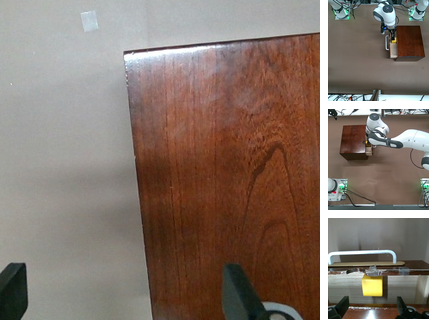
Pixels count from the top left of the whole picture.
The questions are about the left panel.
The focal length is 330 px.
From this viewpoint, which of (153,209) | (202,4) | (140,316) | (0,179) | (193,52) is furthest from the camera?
(140,316)

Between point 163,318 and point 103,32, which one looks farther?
point 103,32

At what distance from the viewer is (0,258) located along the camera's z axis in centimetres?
60.3

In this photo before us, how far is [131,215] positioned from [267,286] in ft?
0.88

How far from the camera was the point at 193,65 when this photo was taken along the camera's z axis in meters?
0.35

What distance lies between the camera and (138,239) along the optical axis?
0.61 metres

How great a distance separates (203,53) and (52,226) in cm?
41.5

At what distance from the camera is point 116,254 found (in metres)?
0.61

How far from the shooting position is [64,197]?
58.6 centimetres

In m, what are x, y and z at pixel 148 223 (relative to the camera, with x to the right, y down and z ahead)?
(-0.014, 0.072, 0.383)

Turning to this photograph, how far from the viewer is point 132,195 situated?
1.944 ft

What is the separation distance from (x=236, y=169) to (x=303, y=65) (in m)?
0.13

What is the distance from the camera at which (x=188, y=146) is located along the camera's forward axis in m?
0.37

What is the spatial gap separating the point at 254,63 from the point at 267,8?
0.25m

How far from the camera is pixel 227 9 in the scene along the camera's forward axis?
535 millimetres

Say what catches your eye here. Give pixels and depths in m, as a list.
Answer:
- box [246, 175]: 0.378 m

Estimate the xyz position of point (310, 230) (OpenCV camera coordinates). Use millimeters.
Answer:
(174, 82, 396)

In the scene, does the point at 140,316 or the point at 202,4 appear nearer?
the point at 202,4
